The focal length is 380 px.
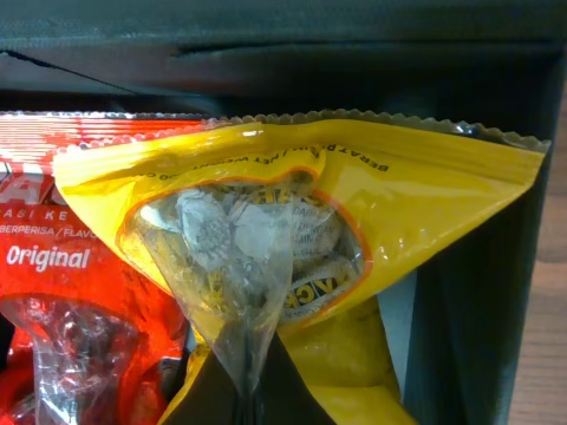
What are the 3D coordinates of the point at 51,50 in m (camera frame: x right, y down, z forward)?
(-0.054, -0.038, 0.084)

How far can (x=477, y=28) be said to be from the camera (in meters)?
0.08

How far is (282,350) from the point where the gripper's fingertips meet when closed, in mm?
22

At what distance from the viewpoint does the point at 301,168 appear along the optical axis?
0.09m

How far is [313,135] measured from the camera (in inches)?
3.50

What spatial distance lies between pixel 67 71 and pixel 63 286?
7.4 centimetres

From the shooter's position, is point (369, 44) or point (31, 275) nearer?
point (369, 44)

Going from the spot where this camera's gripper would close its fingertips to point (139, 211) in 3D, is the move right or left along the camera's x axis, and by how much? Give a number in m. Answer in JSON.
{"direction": "left", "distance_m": 0.027}

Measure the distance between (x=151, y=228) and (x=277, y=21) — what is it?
55 mm

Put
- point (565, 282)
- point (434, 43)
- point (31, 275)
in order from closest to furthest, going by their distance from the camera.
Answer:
point (434, 43) → point (31, 275) → point (565, 282)

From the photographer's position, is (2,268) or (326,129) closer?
(326,129)

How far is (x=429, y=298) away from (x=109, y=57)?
0.13 m

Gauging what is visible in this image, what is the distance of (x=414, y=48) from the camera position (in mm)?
82

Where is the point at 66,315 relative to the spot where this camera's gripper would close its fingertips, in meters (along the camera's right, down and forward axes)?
(-0.069, 0.003, 0.037)

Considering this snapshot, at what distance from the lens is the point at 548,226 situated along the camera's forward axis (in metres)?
0.16

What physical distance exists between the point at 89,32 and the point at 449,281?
0.423 feet

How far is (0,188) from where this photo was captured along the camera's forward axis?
0.14 meters

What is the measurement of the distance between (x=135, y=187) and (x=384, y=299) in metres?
0.12

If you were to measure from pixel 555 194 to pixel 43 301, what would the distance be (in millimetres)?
195

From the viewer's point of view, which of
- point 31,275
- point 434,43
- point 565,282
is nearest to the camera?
point 434,43

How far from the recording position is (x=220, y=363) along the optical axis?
6.9 centimetres

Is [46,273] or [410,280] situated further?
[410,280]

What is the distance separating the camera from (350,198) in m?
0.09

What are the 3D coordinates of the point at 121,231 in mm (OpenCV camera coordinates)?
(-42, 5, 96)

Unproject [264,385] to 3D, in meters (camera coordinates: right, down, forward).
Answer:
(-0.003, 0.028, 0.063)

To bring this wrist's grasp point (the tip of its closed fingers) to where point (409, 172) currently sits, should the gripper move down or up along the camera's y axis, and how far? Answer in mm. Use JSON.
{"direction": "up", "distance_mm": 43}

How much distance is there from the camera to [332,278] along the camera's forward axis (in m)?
0.09
